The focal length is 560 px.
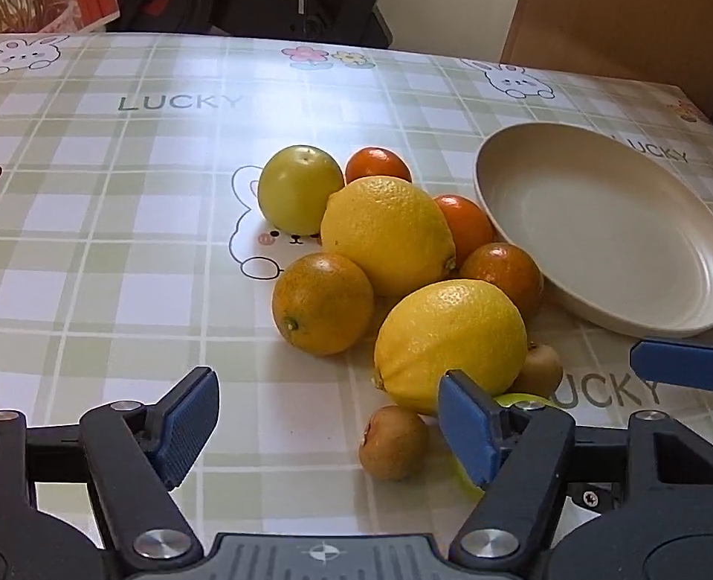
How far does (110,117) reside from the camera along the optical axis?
1.148 ft

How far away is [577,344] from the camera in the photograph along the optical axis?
0.917ft

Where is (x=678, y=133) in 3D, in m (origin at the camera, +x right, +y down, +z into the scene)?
(0.343, -0.157, 0.502)

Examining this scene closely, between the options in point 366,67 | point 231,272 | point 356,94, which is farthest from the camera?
point 366,67

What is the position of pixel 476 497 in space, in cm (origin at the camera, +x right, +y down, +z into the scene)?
(4.9, 8.5, 21.3)

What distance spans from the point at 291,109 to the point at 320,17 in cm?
78.3

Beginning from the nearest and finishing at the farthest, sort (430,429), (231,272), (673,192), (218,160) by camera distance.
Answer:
(430,429)
(231,272)
(218,160)
(673,192)

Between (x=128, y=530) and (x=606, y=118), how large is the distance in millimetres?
536

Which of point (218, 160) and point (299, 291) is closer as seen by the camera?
point (299, 291)

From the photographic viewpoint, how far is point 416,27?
1.35 metres

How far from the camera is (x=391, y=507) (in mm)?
206

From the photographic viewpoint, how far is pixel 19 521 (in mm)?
58

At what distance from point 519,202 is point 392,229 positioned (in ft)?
0.47

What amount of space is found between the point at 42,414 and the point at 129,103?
0.25 metres

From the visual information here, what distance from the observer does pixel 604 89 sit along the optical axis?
54.2cm

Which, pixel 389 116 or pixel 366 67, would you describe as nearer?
pixel 389 116

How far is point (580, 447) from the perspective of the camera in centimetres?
9.2

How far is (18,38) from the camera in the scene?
431mm

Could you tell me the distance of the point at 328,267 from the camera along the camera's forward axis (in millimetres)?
231

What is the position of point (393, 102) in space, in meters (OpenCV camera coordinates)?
(0.030, -0.147, 0.421)

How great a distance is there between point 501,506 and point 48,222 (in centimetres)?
28.4

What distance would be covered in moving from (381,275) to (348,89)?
0.23 metres

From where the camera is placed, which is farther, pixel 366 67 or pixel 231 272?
pixel 366 67
